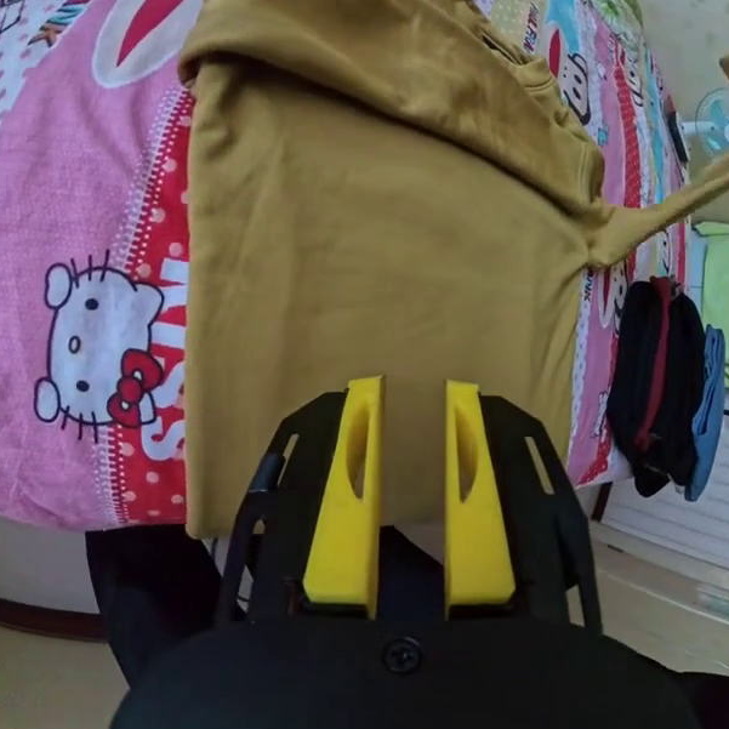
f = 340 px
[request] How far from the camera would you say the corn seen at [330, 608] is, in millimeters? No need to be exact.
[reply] corn not found
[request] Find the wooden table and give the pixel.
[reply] no wooden table visible
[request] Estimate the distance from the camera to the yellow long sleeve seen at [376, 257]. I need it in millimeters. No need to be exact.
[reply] 225 millimetres
